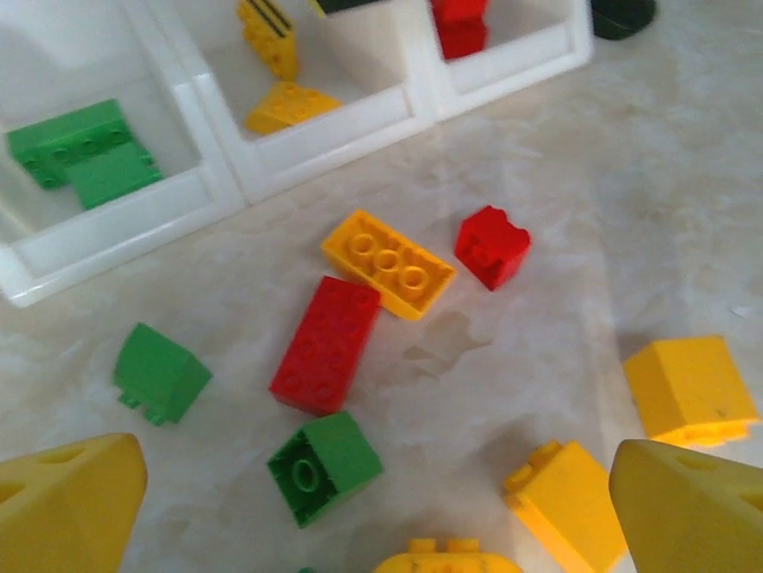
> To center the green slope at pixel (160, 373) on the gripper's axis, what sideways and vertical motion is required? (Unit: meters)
In the end effector's frame, pointing the fingers straight at the green slope at pixel (160, 373) calls for a shift of 0.095m to the left and 0.050m down.
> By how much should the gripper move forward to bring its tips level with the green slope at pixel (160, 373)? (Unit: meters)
Still 0.098m.
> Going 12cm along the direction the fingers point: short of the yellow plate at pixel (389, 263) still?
yes
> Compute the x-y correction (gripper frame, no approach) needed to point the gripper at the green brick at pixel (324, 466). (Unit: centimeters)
It's 2.0cm to the left and 6.9cm down in the gripper's frame.
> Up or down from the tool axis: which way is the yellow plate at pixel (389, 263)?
It's down in the gripper's frame.
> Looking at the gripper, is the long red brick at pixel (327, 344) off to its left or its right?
Confirmed: left.
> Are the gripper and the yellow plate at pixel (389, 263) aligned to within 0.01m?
no
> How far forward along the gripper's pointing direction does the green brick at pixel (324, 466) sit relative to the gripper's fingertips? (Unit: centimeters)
It's 6.4cm.
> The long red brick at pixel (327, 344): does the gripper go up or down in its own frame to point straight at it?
The gripper should go down.
